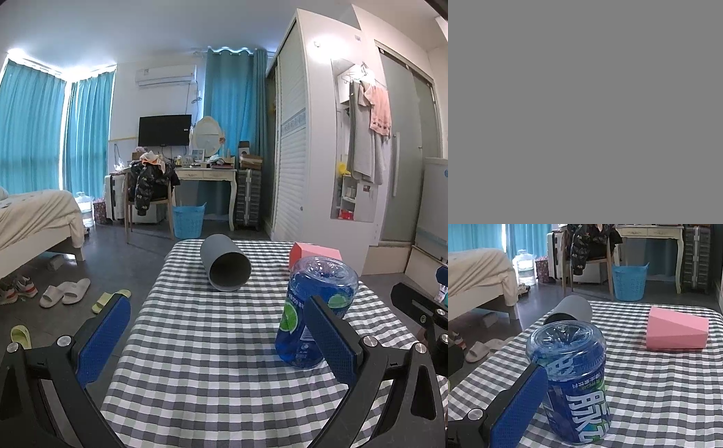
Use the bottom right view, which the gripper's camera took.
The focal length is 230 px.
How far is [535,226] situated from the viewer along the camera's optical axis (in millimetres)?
3286

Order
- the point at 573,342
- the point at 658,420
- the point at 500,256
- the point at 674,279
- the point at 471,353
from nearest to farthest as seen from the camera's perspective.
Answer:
the point at 573,342 → the point at 658,420 → the point at 471,353 → the point at 500,256 → the point at 674,279

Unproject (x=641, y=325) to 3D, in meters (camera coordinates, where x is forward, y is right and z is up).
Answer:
(0.447, 0.112, 0.020)

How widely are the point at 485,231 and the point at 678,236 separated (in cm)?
285.9

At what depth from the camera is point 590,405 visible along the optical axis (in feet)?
0.643

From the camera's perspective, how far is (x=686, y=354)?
1.097ft

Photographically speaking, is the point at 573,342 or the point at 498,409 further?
the point at 573,342

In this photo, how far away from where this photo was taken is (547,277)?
301.2 centimetres

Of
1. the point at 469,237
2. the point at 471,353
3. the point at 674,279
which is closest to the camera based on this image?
the point at 471,353

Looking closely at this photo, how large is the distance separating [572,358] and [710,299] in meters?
2.223

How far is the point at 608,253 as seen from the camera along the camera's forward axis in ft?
6.327

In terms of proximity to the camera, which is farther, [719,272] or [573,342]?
[719,272]

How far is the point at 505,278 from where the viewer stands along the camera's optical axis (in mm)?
1663

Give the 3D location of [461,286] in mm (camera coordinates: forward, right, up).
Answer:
(1344, -850, 285)

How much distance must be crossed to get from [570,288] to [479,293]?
4.201ft

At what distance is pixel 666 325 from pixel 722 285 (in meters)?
1.794

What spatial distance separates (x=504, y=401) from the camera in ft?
0.284

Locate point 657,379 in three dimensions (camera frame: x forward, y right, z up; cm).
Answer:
(29.6, 9.5, -6.0)

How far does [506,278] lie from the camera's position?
5.477ft

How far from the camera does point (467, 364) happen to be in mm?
1303

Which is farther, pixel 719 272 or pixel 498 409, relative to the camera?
pixel 719 272

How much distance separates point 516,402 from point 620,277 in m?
2.050

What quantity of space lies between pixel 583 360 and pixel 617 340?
0.233m
